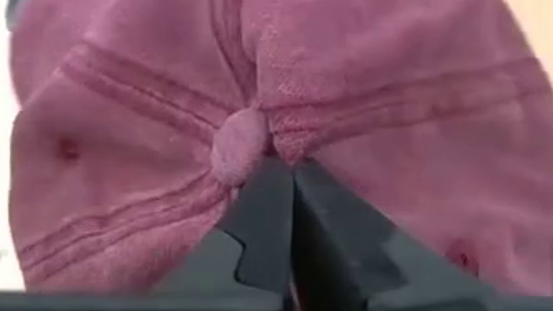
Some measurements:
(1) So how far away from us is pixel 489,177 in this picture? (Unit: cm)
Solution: 12.3
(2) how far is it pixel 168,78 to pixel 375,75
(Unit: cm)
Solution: 4.6
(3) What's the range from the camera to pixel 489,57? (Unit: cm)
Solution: 12.5
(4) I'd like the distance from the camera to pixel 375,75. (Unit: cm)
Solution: 11.4
